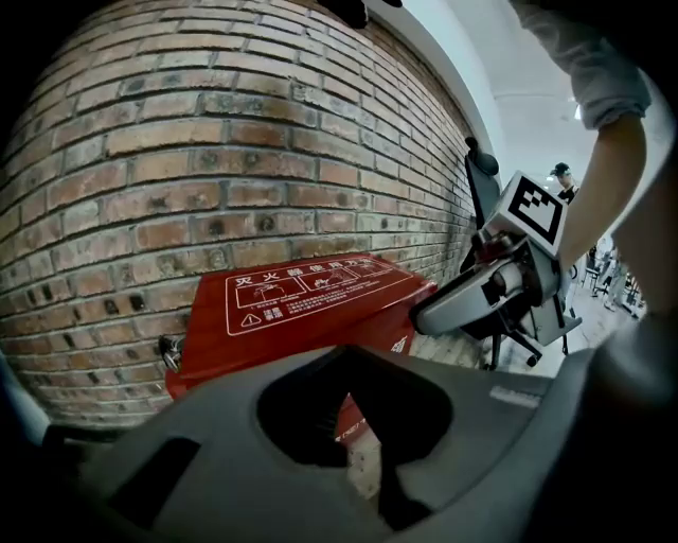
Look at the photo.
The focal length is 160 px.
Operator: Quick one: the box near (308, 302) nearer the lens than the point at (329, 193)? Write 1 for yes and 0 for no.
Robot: 1
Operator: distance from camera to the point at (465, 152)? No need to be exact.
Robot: 796 mm.
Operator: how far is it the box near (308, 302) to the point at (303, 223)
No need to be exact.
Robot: 224 mm.
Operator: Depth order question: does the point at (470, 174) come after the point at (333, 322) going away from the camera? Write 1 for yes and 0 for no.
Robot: 1
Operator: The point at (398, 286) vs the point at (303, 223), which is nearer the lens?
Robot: The point at (398, 286).
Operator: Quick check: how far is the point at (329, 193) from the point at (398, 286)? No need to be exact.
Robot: 263 mm.
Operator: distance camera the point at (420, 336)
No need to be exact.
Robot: 851 mm.
